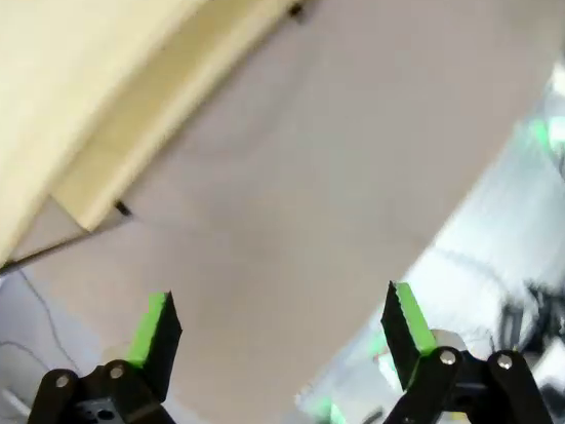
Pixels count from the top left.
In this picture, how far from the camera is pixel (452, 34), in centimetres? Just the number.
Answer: 56.0
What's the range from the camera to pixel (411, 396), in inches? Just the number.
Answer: 3.2
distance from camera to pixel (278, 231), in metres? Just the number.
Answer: 0.565
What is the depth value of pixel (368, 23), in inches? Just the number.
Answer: 21.3
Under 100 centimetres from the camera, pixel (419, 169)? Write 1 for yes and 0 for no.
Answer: 1
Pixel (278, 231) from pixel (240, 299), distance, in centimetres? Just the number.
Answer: 12.2
